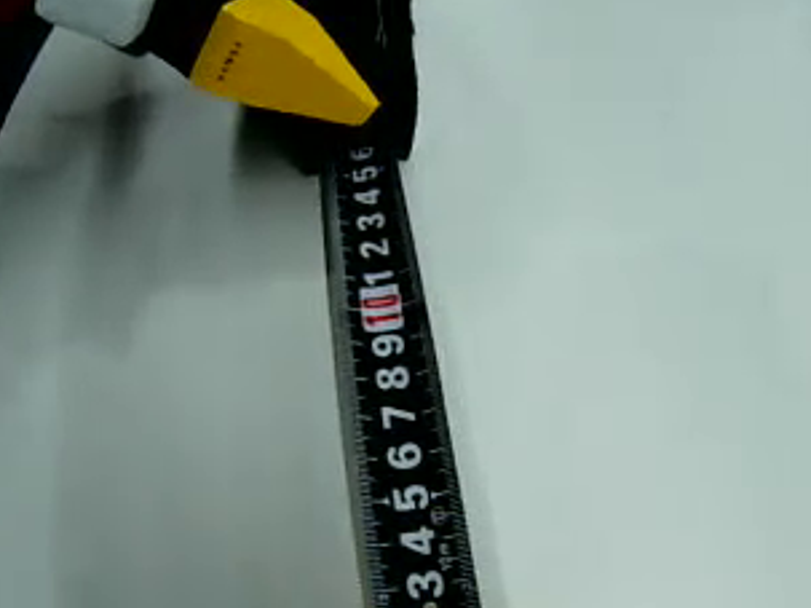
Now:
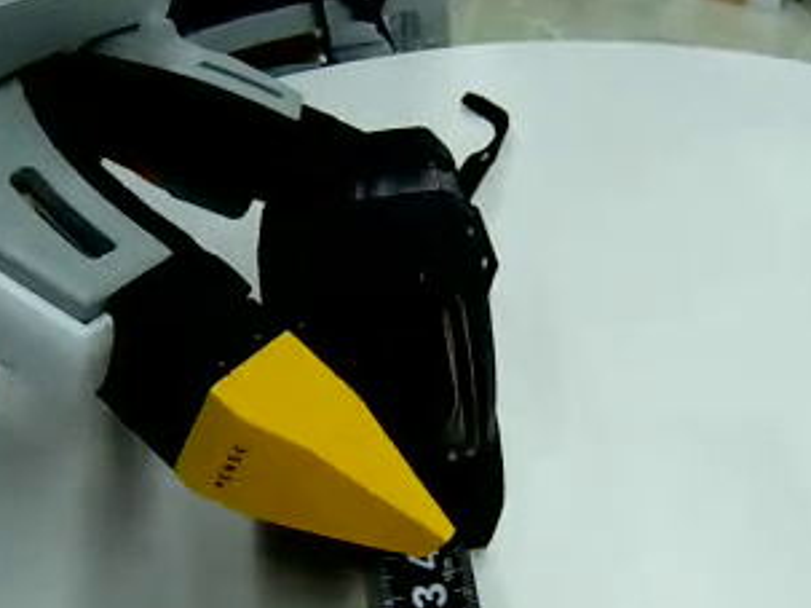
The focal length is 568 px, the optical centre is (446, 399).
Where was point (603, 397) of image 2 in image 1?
[515, 74]
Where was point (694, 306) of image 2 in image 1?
[600, 25]
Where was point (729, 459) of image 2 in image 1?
[619, 117]
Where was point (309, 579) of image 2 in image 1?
[269, 197]
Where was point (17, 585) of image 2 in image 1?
[20, 264]
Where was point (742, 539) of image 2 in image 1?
[628, 169]
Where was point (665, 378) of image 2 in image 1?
[568, 65]
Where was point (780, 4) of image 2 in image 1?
out of view
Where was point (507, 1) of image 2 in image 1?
out of view
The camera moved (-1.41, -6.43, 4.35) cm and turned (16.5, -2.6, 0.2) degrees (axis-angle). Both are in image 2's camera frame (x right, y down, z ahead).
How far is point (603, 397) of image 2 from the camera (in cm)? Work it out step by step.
In image 1: (515, 74)
Lens distortion: too large to triangulate
Estimated depth ≈ 17.2 cm
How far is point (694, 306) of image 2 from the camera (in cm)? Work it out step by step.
In image 1: (600, 25)
Lens distortion: too large to triangulate
Estimated depth ≈ 18.8 cm
